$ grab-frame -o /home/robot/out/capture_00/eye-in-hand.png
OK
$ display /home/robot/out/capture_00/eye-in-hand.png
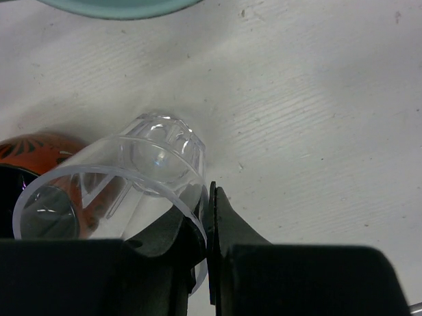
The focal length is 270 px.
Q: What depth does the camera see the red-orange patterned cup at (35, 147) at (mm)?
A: 159
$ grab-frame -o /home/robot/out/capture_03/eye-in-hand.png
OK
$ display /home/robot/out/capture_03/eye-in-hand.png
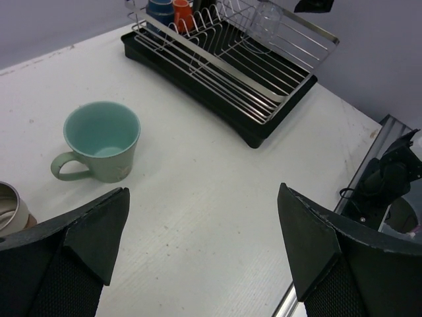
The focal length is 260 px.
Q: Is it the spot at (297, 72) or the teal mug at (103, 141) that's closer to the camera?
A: teal mug at (103, 141)
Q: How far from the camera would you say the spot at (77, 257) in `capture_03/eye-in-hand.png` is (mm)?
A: 93
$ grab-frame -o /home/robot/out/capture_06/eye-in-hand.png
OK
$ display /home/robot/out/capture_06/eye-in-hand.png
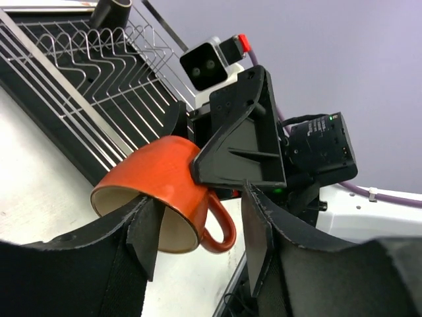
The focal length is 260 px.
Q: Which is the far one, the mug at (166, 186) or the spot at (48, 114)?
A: spot at (48, 114)
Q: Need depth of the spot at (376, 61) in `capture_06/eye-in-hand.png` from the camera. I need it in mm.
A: 500
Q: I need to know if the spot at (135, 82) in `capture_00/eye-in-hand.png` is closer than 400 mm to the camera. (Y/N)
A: Y
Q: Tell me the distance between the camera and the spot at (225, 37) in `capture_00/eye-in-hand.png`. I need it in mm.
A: 172
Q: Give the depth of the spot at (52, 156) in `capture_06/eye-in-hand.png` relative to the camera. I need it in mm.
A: 394
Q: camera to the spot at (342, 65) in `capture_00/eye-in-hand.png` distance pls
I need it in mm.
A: 179
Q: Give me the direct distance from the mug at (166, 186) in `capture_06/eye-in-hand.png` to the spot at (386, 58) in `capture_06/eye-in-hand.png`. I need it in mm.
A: 552
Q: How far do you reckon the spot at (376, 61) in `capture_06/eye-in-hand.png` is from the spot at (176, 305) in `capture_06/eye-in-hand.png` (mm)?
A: 579
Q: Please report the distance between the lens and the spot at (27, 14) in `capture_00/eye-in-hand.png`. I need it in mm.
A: 167
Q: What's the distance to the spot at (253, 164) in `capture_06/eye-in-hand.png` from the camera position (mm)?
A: 184
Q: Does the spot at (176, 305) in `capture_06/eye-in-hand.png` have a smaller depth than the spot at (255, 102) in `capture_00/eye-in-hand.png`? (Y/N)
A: N
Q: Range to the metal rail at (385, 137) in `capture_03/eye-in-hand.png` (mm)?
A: 661
